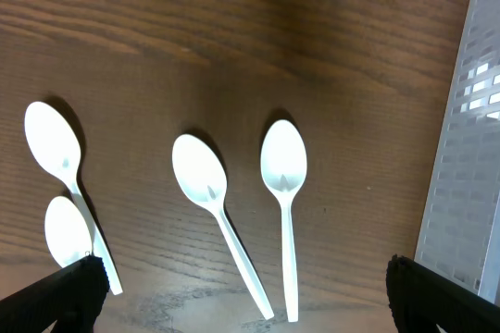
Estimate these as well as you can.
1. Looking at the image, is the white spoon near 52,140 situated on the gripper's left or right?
left
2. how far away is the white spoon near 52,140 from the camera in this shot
about 23.9cm
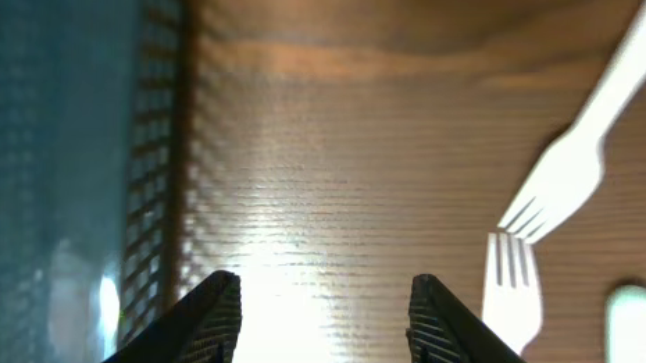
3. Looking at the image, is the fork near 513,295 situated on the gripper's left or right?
right
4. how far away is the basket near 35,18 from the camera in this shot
about 21.3cm
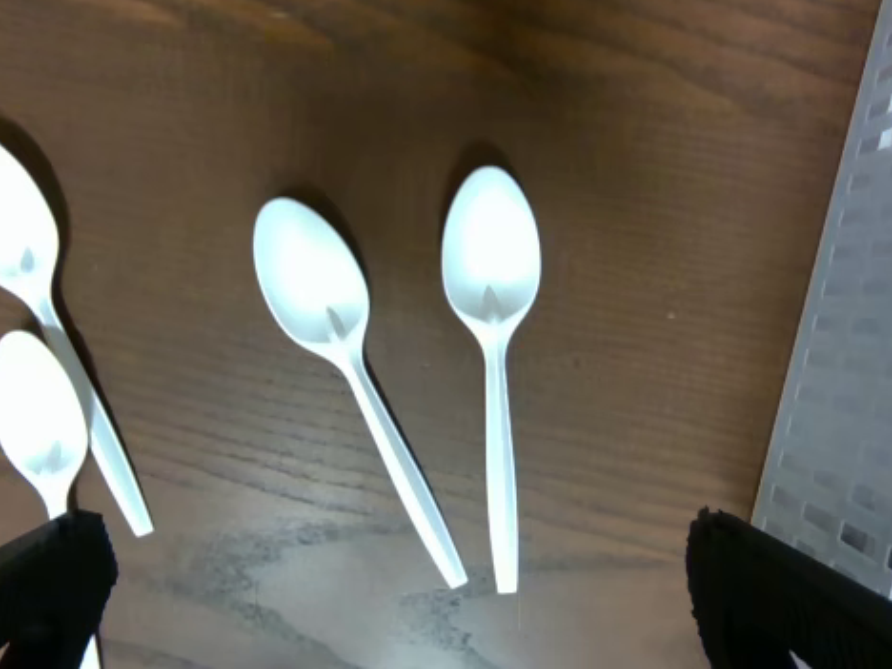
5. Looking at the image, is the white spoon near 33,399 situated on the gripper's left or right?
left
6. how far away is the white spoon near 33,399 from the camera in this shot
about 23.6cm
